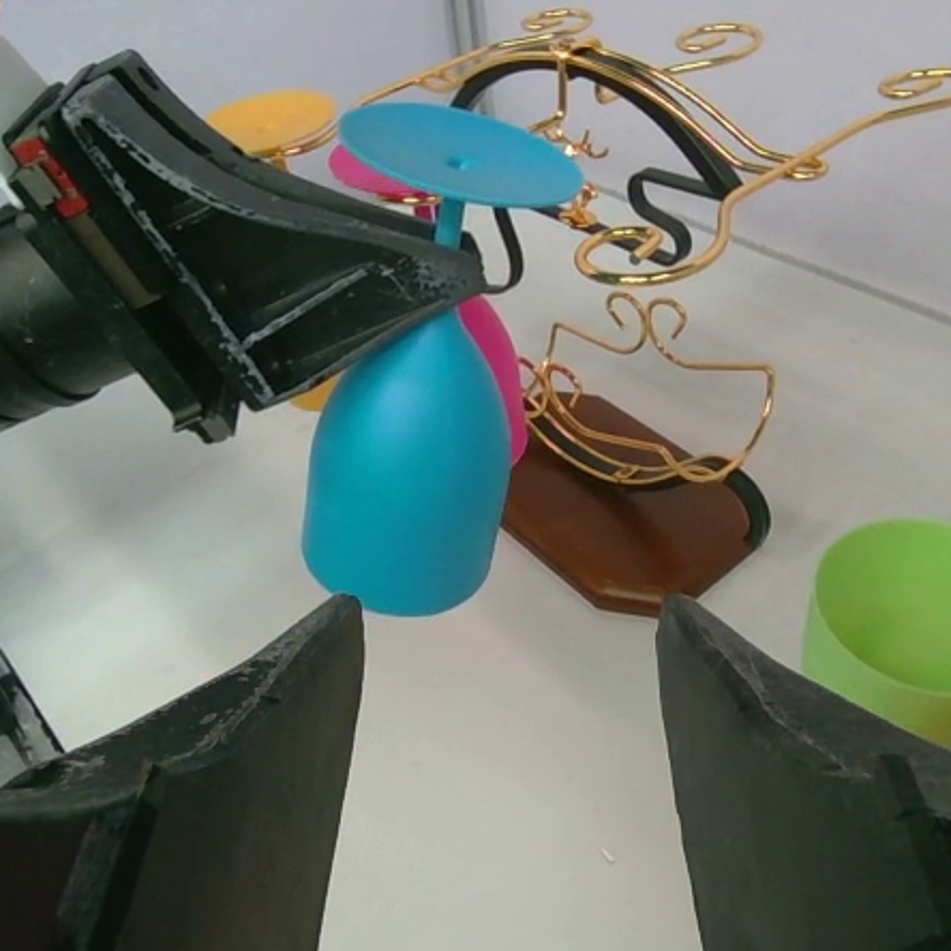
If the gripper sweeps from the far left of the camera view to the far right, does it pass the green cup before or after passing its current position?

after

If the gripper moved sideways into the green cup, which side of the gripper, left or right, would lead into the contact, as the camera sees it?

right

